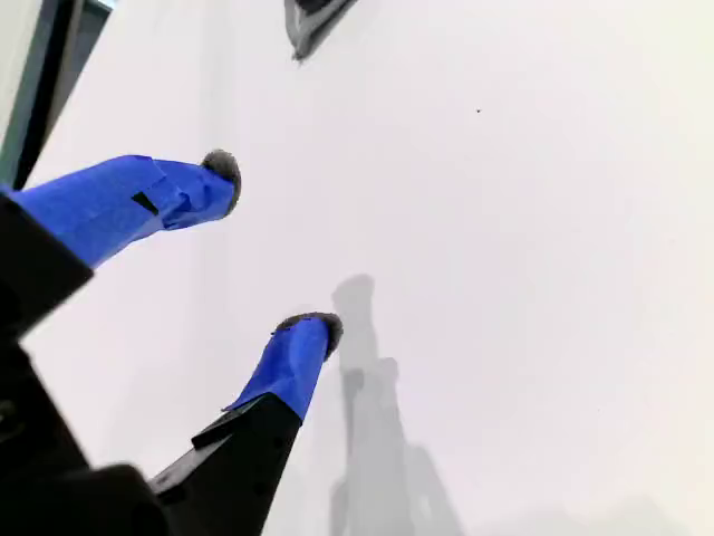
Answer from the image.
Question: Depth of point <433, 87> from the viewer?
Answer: approx. 143 mm

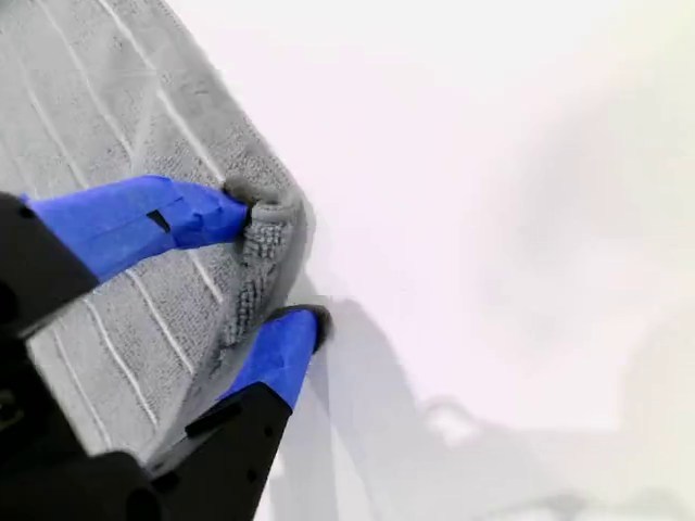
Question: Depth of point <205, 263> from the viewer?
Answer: approx. 151 mm

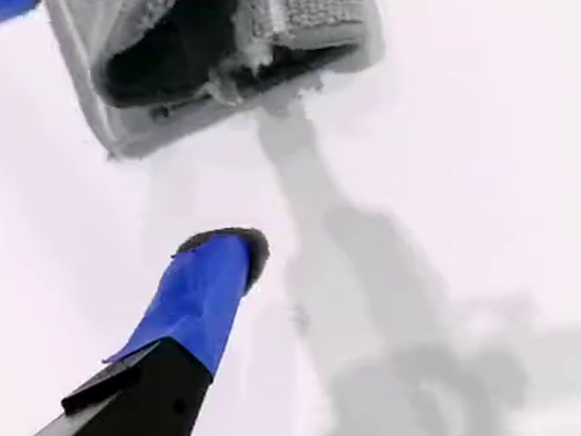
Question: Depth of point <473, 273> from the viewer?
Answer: approx. 165 mm

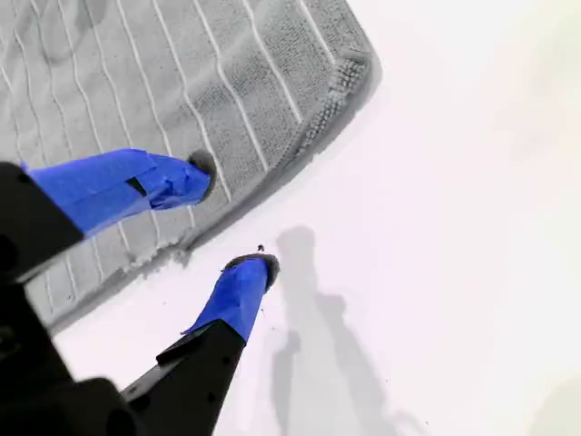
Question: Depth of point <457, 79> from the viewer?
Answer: approx. 154 mm

